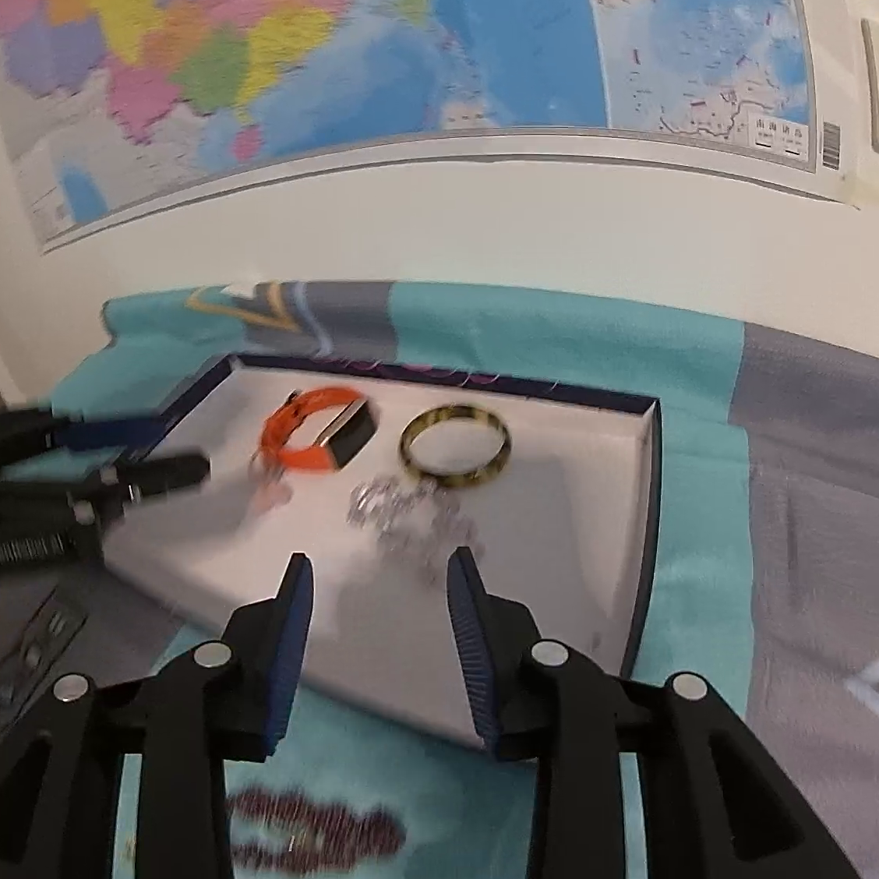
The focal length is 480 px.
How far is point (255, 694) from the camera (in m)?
0.069
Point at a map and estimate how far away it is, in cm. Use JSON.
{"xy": [450, 44], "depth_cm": 21.3}
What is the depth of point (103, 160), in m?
0.402
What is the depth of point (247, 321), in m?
0.437
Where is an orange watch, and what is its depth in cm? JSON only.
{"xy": [351, 431], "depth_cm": 26.7}
